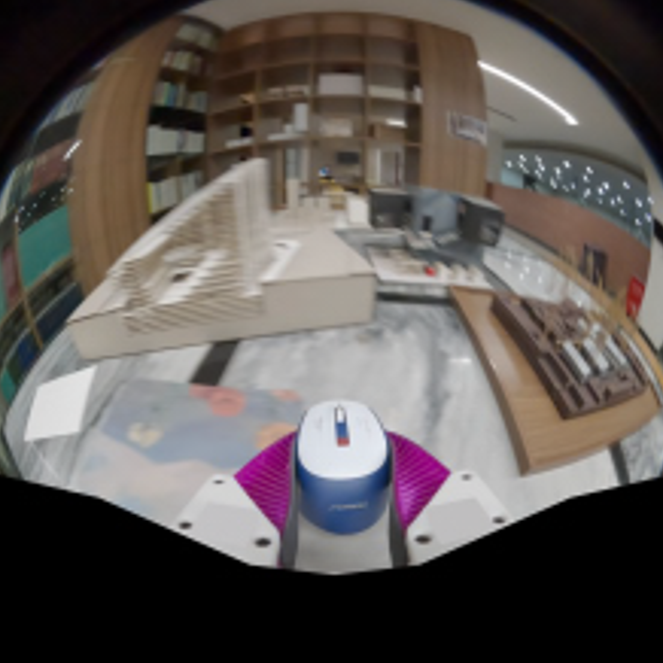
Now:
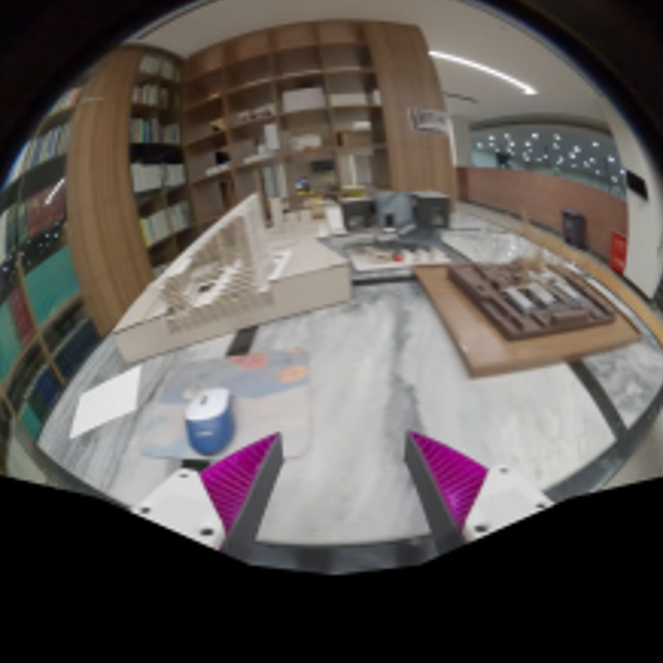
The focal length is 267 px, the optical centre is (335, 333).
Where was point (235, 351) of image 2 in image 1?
[203, 376]
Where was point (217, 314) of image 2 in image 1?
[187, 318]
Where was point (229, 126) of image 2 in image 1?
[259, 100]
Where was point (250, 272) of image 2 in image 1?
[236, 266]
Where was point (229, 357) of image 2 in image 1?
[194, 385]
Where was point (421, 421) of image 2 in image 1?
hidden
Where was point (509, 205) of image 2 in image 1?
[530, 227]
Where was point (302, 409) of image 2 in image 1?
hidden
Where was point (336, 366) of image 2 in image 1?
hidden
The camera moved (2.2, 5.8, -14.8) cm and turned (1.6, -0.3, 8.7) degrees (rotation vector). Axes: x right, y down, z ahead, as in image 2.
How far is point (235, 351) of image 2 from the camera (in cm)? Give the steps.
In image 1: (203, 376)
Lens distortion: too large to triangulate
Depth by eye: about 46.0 cm
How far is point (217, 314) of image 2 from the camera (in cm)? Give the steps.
In image 1: (187, 318)
Lens distortion: too large to triangulate
Depth by eye: about 49.2 cm
